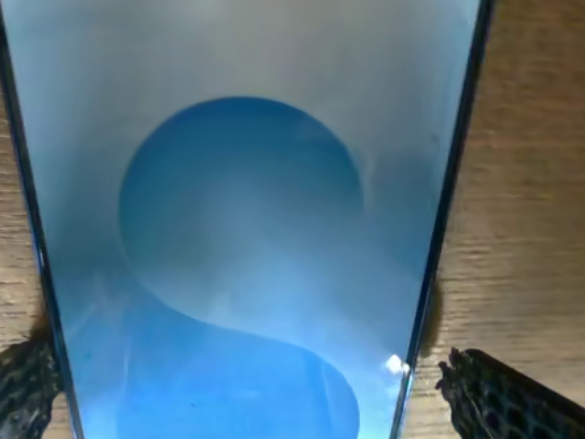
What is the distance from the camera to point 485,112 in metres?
0.083

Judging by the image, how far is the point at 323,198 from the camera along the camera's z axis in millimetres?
82

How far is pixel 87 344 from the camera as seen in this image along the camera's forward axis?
0.289 feet

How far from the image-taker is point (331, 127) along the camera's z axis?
77 mm

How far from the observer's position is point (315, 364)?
0.097 metres

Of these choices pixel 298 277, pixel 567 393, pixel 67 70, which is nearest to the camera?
pixel 67 70

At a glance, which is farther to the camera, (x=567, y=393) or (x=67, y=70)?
(x=567, y=393)

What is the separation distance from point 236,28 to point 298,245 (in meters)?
0.041

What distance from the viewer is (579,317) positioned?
10.7 centimetres

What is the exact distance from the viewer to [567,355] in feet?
0.365

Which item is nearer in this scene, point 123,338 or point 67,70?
point 67,70

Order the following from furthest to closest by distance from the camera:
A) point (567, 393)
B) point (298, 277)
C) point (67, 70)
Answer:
point (567, 393) > point (298, 277) > point (67, 70)

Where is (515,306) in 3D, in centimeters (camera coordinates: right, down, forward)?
(5.1, 2.0, 10.3)

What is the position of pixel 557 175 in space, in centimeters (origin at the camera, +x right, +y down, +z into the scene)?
(5.3, -0.9, 9.0)

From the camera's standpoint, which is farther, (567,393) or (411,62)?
(567,393)

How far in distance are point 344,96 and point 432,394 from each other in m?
0.079

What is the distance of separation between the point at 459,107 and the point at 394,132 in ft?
0.042

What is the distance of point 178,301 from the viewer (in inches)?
3.35

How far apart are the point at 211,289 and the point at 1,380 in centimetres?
4.1

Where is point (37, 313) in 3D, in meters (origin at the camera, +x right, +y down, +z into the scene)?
(-0.054, 0.020, 0.086)

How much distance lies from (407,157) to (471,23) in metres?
0.025

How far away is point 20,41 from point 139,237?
0.038m

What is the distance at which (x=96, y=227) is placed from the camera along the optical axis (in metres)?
0.078
